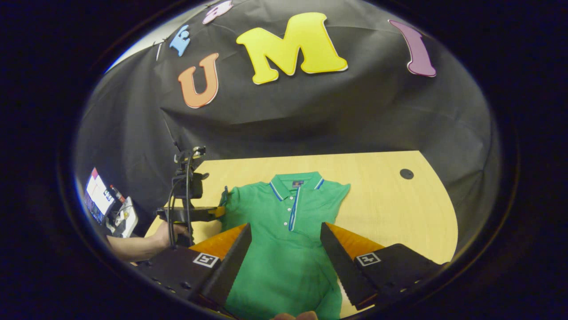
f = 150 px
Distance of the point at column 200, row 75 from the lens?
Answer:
44.5 centimeters
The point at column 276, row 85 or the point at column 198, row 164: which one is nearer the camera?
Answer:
The point at column 276, row 85
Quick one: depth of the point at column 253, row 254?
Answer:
26.8 centimeters
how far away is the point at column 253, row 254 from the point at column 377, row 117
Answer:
60.5 centimeters
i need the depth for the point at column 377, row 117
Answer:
39.8 centimeters
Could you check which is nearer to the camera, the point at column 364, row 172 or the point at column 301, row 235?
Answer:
The point at column 301, row 235
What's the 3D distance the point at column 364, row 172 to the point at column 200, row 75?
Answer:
83.2 centimeters
